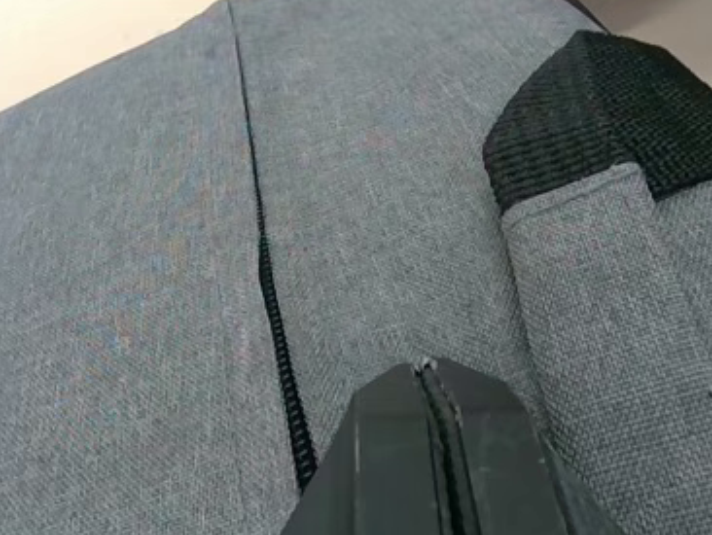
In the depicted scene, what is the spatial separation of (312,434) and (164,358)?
0.105ft

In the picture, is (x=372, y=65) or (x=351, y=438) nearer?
(x=351, y=438)

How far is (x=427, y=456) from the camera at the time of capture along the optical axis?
68 millimetres

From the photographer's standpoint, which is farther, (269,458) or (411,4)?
(411,4)

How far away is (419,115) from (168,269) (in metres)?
0.05

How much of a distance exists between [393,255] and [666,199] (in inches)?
1.55

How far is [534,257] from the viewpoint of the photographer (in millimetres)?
102

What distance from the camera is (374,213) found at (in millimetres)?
124

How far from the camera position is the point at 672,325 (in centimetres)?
8.9

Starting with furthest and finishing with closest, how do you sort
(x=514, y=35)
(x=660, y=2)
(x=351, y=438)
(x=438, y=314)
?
(x=660, y=2)
(x=514, y=35)
(x=438, y=314)
(x=351, y=438)

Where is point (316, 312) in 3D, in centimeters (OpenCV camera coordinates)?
(-0.6, 0.7, 11.2)

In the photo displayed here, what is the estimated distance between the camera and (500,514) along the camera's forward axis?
6.1 centimetres

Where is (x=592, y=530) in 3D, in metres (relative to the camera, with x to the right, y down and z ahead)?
(0.019, 0.022, 0.061)

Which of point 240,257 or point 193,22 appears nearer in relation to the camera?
point 240,257

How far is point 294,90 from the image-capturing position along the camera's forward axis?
15.8cm

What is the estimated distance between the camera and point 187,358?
0.375ft

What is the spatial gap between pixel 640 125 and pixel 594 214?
0.070 feet

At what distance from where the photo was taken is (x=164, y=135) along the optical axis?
16.2 centimetres

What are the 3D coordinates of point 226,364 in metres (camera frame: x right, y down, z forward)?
(-0.019, 0.014, 0.111)

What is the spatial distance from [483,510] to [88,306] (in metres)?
0.09

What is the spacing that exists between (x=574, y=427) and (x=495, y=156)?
0.05 meters

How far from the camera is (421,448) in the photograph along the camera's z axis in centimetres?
6.9

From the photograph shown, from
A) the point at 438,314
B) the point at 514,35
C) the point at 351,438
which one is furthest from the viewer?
the point at 514,35
